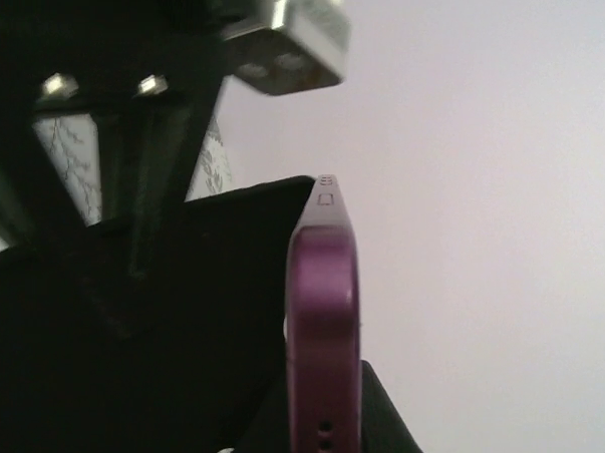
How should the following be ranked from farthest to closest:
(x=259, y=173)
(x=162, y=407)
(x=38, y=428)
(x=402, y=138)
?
(x=259, y=173) > (x=402, y=138) > (x=162, y=407) > (x=38, y=428)

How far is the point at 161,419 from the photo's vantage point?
11.5 centimetres

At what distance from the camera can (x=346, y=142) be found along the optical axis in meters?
0.531

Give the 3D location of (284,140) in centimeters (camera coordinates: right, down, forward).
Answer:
(-2.3, -11.2, 56.7)

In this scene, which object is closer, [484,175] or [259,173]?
[484,175]

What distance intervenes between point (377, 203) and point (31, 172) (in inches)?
17.89

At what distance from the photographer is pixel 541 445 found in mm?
450

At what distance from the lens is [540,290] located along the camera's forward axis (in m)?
0.443

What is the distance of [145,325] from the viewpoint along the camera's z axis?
0.370ft

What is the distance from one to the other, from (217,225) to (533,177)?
1.360ft

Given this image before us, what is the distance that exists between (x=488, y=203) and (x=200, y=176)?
340mm

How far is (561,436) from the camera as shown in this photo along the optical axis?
440mm

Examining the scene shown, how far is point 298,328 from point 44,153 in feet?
0.211

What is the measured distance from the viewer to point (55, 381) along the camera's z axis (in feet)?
0.324

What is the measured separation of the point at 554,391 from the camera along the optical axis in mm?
442

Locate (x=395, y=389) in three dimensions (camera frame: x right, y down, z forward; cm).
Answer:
(11.5, 20.0, 51.9)

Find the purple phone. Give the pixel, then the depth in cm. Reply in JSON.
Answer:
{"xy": [322, 322], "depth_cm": 6.0}

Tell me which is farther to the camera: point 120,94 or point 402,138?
point 402,138
